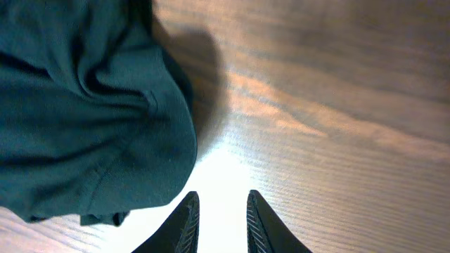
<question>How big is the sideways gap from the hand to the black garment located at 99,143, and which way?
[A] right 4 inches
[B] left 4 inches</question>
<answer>B</answer>
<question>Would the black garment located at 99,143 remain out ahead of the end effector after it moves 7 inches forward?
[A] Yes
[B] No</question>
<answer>B</answer>
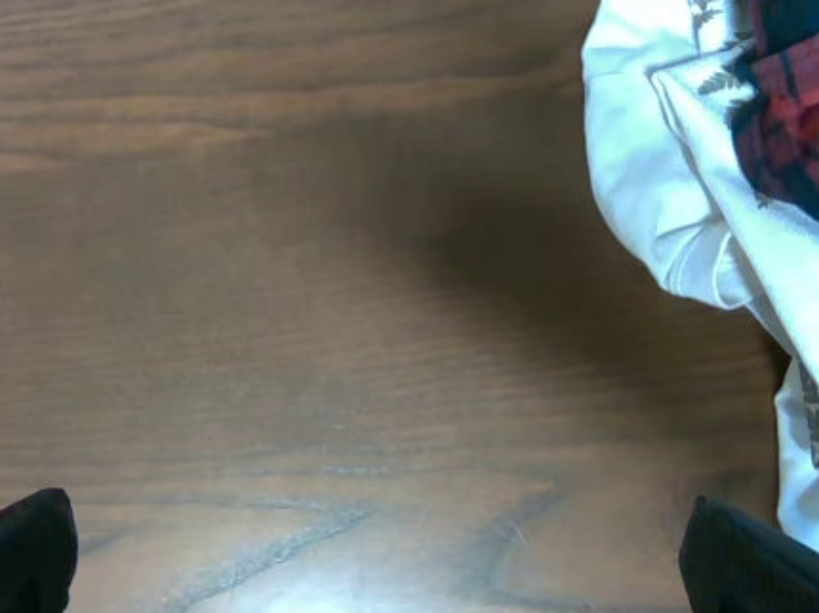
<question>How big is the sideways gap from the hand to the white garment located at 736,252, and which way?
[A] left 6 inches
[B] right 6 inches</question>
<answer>B</answer>
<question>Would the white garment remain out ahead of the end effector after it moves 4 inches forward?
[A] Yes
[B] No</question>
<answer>A</answer>
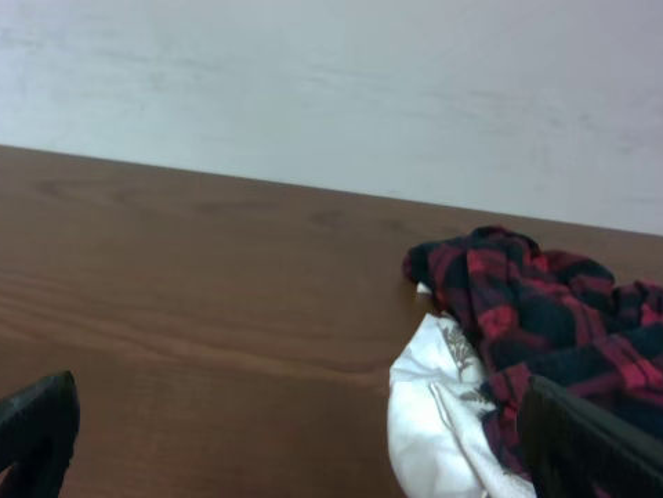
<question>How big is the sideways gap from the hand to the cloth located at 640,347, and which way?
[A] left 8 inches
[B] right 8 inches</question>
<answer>B</answer>
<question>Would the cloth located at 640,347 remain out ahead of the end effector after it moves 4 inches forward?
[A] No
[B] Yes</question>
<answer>B</answer>
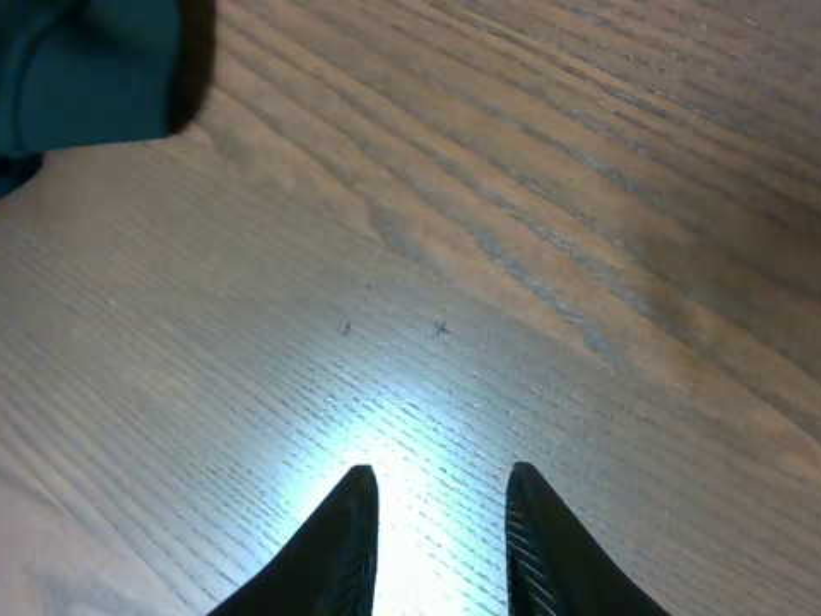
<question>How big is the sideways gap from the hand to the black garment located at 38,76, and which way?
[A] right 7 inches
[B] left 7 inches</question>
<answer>B</answer>
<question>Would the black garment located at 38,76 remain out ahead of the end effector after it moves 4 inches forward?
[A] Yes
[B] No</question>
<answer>A</answer>
